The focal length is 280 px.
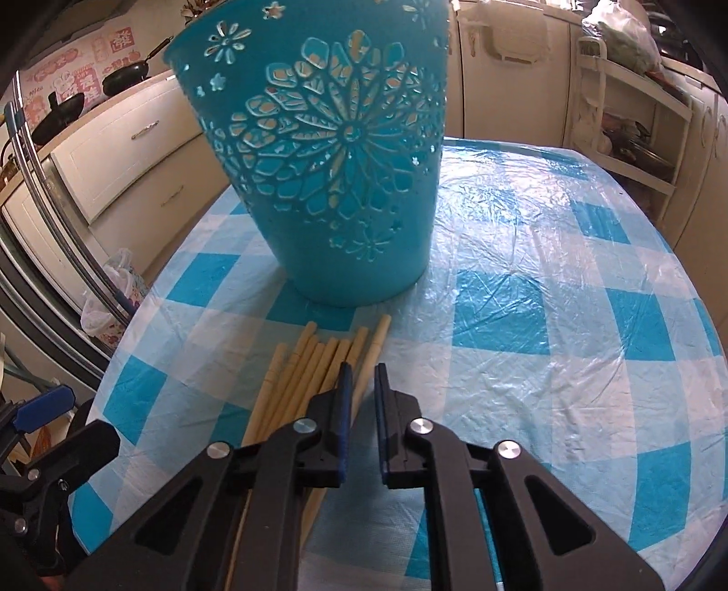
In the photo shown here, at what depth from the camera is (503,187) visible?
0.724ft

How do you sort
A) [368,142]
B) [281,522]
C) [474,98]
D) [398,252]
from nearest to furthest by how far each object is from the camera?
[281,522] < [368,142] < [398,252] < [474,98]

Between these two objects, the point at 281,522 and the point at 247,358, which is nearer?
the point at 281,522

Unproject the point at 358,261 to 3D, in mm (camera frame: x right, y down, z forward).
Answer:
(-2, -21, 133)

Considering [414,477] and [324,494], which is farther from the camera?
[324,494]

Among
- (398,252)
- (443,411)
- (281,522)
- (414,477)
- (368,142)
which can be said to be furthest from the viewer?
(398,252)

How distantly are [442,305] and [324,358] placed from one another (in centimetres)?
7.1

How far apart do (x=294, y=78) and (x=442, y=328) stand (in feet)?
0.432

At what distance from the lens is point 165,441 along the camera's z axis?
0.119 metres

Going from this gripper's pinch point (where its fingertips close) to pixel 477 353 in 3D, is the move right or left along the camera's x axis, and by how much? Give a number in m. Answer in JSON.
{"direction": "right", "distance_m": 0.057}

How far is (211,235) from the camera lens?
0.790 ft

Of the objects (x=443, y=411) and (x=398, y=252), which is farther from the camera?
(x=398, y=252)

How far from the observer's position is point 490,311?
0.479 ft

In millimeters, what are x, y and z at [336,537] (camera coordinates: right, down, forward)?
(-11, 97, 86)

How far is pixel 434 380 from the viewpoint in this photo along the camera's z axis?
12.8 cm

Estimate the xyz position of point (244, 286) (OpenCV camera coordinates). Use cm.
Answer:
(-8.6, -1.3, 18.9)

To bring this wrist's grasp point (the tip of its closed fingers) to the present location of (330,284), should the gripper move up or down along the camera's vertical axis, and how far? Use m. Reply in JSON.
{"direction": "up", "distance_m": 0.047}

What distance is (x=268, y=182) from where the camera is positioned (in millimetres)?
98

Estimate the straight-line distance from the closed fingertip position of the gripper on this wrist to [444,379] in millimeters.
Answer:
38

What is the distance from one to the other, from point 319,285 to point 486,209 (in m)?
0.151

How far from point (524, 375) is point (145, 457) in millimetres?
220

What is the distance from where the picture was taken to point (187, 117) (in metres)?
0.827

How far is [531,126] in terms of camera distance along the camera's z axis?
67.3cm

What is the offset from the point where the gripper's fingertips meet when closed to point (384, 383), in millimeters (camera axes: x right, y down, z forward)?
(7, -6, -25)

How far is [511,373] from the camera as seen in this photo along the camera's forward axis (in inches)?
4.78

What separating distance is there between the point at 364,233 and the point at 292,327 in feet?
0.241

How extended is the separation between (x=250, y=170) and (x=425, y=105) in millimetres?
72
